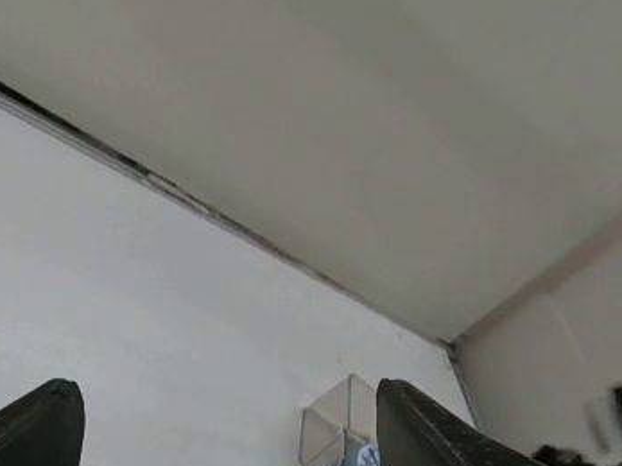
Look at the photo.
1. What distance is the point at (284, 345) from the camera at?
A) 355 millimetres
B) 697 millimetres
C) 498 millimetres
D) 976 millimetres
B
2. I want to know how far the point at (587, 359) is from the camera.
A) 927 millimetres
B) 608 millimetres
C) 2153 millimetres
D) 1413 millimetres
A
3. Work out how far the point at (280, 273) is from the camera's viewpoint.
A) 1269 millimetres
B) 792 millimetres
B
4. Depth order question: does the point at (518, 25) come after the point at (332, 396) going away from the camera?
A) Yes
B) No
A
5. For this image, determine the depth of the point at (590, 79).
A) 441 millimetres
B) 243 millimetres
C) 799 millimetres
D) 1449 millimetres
C
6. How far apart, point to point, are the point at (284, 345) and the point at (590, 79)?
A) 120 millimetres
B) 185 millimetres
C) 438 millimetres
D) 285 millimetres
C
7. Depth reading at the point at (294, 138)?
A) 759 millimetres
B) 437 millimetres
A
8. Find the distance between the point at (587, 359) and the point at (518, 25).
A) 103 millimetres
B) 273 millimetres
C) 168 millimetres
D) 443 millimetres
D
